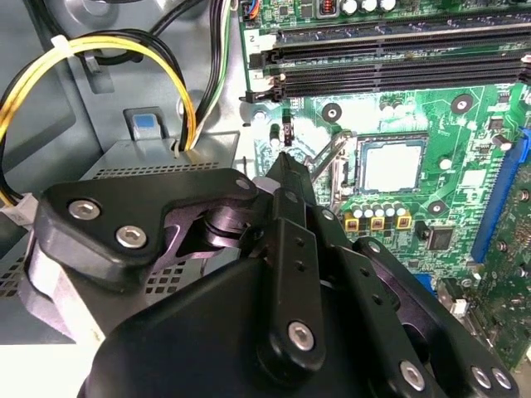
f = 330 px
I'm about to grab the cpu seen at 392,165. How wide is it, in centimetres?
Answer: 3.8
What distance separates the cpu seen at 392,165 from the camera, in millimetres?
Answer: 209
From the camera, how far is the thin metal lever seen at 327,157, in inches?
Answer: 8.4
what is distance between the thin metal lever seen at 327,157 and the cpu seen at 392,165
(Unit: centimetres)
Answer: 4.1
